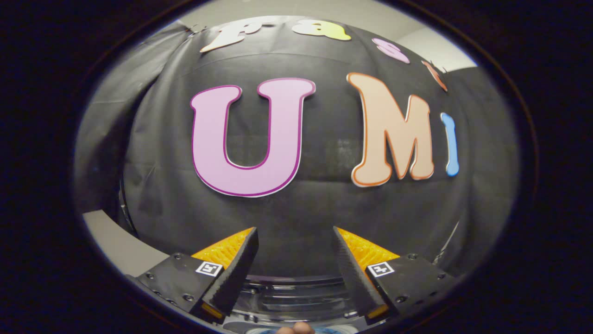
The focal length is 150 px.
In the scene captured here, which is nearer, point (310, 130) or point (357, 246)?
point (357, 246)

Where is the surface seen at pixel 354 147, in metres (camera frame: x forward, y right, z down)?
(0.306, 0.117, -0.062)

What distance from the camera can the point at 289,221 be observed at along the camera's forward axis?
31.9cm

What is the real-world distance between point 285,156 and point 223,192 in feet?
0.555

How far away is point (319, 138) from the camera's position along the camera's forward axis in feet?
0.993

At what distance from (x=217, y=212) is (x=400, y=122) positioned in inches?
20.14

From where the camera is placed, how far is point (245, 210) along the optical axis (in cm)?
31.4

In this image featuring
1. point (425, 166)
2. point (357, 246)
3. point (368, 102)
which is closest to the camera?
point (357, 246)

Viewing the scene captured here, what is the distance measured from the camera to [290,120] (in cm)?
29.3

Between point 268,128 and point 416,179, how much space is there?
40.9cm

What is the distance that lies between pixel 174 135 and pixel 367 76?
53.6 cm

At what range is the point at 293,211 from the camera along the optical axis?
0.316m

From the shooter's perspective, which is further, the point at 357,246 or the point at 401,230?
the point at 401,230

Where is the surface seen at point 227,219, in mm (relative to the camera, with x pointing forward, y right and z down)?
(316, -171, 126)

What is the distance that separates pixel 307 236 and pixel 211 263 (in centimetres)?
29.1

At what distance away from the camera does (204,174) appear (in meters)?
0.307

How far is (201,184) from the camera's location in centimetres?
31.1

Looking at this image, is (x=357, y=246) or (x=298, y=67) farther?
(x=298, y=67)

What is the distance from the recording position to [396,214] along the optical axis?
333mm

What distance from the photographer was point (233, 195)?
311 mm

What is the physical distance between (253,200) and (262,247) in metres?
0.143

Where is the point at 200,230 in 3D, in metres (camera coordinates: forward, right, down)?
(0.318, -0.268, 0.177)

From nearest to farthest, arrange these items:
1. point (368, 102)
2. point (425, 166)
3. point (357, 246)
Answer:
point (357, 246) → point (368, 102) → point (425, 166)
